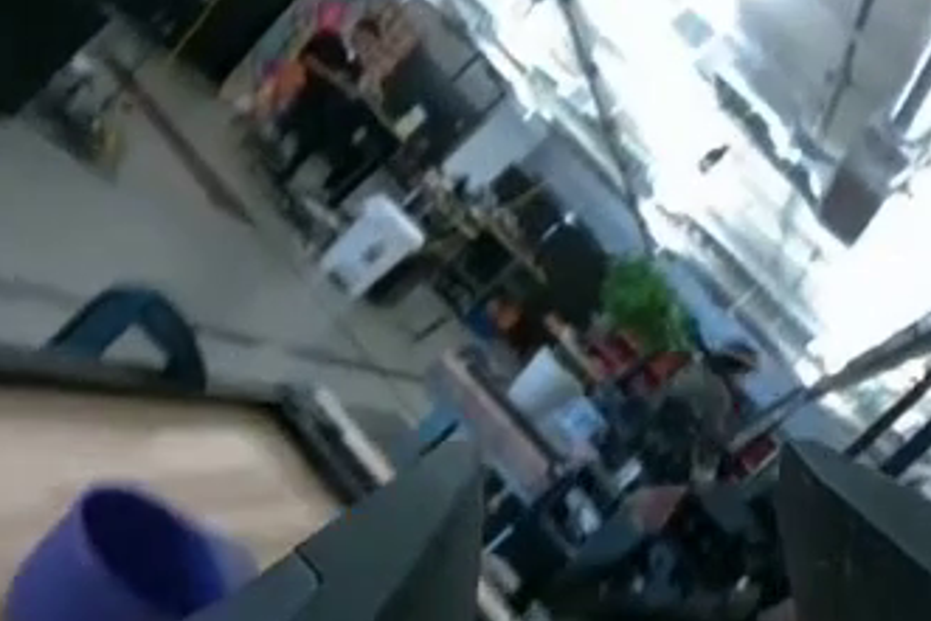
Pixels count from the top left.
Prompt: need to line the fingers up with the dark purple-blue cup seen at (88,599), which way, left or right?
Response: left

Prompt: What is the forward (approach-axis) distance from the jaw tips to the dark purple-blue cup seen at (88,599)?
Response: 205 mm

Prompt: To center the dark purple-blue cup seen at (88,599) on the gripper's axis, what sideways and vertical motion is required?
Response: left by 199 mm and down by 171 mm

